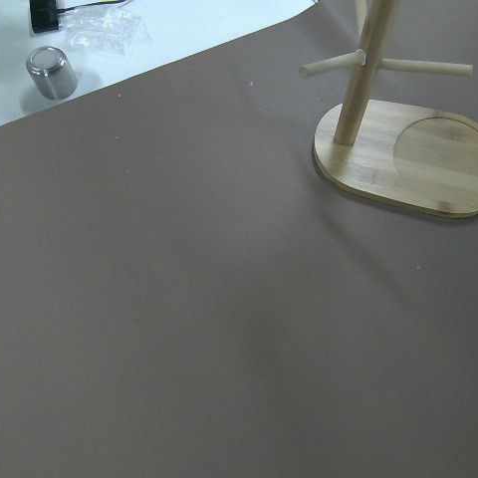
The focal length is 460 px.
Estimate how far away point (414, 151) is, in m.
0.52
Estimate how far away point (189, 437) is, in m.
0.40
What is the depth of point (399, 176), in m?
0.51
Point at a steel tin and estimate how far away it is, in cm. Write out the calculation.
Position in the image: (50, 72)
Opposite edges: (34, 81), (69, 64)
Size in the image = sqrt((69 - 34)^2 + (81 - 64)^2) = 39 px
True size ≈ 5.6 cm
Depth = focal length * true size / size in the image = 460 * 5.6 / 39 = 66.1 cm
